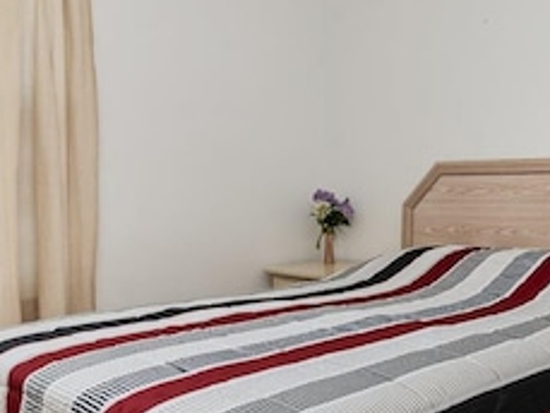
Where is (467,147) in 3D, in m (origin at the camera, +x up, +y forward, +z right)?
(0.28, 3.08, 0.93)

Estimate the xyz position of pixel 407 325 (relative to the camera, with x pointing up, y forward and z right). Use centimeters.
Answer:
(-33, 183, 38)

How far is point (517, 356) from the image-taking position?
1538 millimetres

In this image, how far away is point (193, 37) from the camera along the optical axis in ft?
11.1

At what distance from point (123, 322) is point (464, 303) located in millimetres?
1027

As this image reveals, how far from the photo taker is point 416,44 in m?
3.31

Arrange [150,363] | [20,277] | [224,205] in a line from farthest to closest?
[224,205] > [20,277] > [150,363]

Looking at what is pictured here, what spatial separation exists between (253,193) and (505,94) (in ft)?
4.62

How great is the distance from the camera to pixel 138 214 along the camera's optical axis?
3.23 meters

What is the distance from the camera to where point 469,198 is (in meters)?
3.03

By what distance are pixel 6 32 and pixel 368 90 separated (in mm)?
1663

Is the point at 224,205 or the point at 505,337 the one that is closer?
the point at 505,337

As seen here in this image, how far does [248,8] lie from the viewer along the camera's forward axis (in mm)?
3562

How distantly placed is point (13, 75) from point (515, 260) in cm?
198

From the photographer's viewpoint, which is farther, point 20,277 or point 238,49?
point 238,49

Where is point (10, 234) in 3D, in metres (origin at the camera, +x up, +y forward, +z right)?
(-0.10, 2.78, -0.91)

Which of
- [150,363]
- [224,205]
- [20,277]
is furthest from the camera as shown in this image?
[224,205]

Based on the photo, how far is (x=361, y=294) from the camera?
2387mm

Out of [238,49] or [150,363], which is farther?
[238,49]

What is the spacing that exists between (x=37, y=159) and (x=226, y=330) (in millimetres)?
1374

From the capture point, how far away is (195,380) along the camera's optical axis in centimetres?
143

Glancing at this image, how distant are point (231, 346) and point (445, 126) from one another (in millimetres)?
1926

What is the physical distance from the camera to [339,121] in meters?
3.76
